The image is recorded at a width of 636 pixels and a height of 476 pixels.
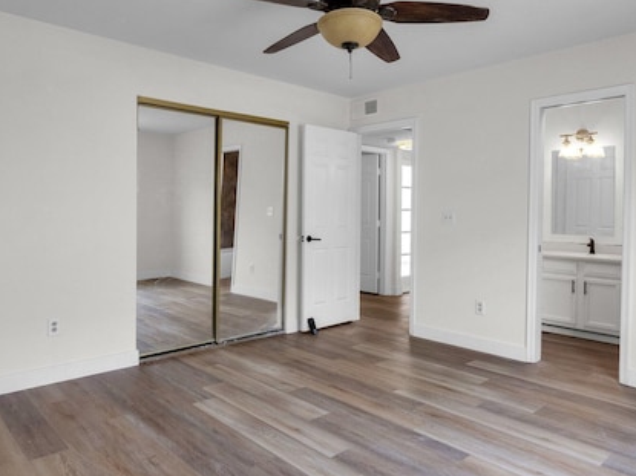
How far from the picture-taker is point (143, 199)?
12.8 ft

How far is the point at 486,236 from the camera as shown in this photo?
4.18 metres

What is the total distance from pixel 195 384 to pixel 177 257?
1166mm

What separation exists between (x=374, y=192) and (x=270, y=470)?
5.02 m

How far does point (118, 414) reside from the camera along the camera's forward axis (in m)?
2.95

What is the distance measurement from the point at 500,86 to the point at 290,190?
2150mm

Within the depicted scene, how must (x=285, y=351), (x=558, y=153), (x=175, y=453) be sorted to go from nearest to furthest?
(x=175, y=453), (x=285, y=351), (x=558, y=153)

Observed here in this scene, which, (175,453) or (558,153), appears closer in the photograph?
(175,453)

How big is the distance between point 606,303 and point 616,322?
0.18 metres

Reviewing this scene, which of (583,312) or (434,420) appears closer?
(434,420)

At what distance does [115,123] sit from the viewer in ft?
11.9

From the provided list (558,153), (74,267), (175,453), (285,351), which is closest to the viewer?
(175,453)

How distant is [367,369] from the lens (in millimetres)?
3788

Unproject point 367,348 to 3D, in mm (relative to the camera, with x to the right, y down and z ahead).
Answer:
(442, 979, 4388)

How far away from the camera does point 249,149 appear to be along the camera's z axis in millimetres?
4503

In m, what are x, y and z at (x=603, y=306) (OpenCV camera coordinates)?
(2.64, 0.63, 4.48)

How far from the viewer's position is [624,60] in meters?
3.35

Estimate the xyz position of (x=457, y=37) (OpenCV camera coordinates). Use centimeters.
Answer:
(100, -145, 341)

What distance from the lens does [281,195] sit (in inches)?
189

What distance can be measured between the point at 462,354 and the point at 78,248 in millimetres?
3163

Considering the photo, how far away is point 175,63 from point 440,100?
237 cm

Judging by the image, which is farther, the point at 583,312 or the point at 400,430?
the point at 583,312

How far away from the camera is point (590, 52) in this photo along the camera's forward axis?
11.5 ft
